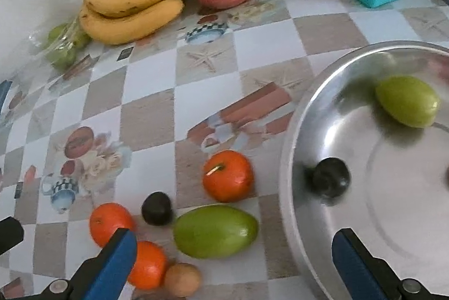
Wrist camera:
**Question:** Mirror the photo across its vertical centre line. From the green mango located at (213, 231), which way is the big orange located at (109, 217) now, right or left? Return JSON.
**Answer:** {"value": "right"}

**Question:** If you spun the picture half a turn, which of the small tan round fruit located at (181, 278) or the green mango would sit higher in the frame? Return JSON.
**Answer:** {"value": "the small tan round fruit"}

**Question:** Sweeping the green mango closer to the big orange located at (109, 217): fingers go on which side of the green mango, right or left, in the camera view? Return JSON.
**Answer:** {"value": "right"}

